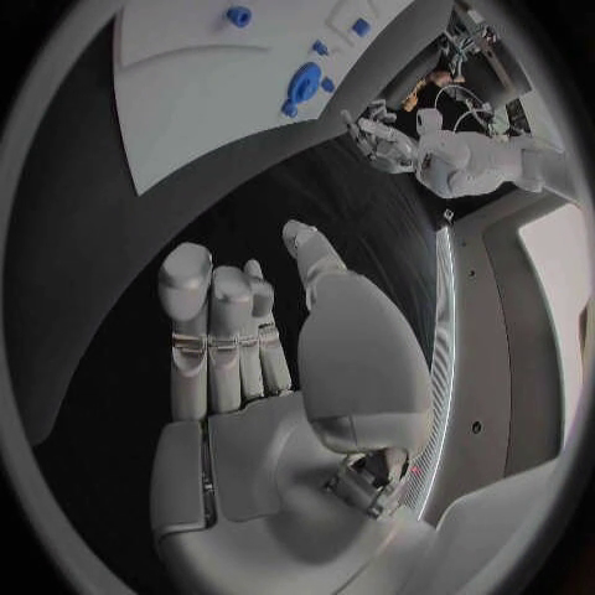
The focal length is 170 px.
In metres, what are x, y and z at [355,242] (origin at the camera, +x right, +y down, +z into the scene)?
(0.425, -0.296, 1.069)

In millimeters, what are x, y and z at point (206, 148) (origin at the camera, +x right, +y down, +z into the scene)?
(-106, -147, 159)

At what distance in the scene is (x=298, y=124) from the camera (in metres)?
0.295

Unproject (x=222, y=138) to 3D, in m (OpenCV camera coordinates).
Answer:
(-0.090, -0.164, 0.168)

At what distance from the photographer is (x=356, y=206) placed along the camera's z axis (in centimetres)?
114.1

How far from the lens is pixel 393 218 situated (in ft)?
4.714

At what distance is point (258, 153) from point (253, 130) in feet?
0.263

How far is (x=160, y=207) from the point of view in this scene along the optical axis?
0.566 ft

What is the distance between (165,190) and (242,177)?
7.22 inches

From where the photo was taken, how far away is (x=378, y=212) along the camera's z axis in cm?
129.8

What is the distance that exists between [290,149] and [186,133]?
33.2 centimetres

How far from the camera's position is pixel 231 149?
8.24 inches

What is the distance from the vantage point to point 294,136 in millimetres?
336

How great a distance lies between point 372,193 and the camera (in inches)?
51.15

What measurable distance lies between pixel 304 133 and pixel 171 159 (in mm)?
356

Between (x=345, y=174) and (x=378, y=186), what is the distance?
514 mm

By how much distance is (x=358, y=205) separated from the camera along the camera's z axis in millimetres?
1163
